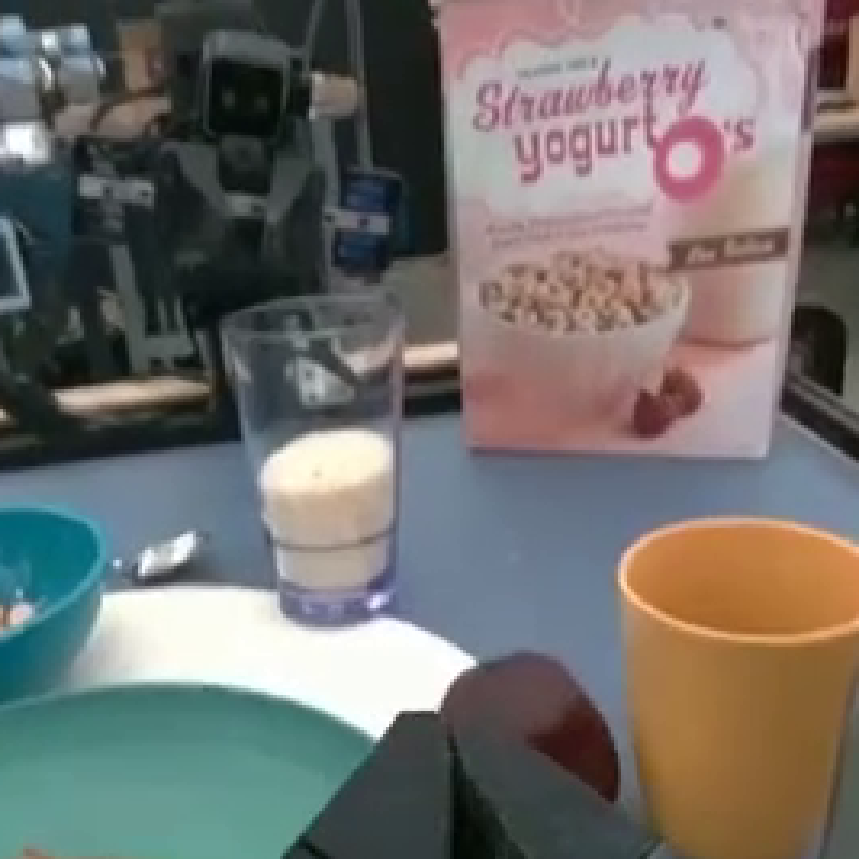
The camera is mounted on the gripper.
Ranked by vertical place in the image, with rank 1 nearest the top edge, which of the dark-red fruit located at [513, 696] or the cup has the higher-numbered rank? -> the dark-red fruit
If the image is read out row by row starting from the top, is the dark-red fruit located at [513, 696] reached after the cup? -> yes
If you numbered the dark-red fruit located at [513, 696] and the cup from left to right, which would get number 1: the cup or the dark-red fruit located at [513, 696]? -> the cup
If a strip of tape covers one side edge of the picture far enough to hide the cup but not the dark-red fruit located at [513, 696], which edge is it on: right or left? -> left
